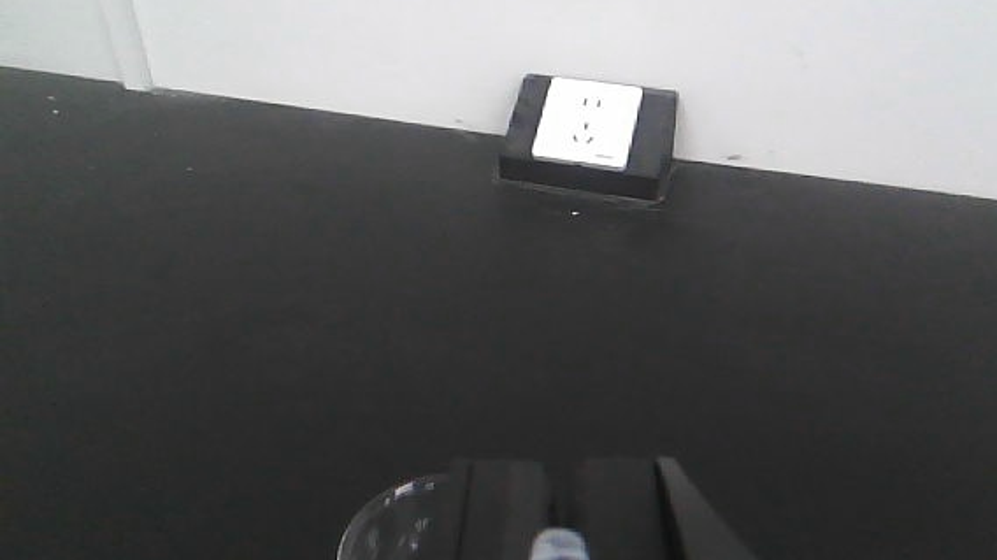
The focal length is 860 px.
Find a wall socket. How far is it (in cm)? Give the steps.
Pixel: (587, 123)
Endpoints: (542, 116), (634, 129)
Size in the image = sqrt((634 - 542)**2 + (129 - 116)**2) = 93 px
Actual size ~ 8.3 cm
Distance from the camera = focal length * actual size / size in the image = 860 * 8.3 / 93 = 76.8 cm
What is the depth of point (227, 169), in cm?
78.4
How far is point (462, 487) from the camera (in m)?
0.11
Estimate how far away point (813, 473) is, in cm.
50.0
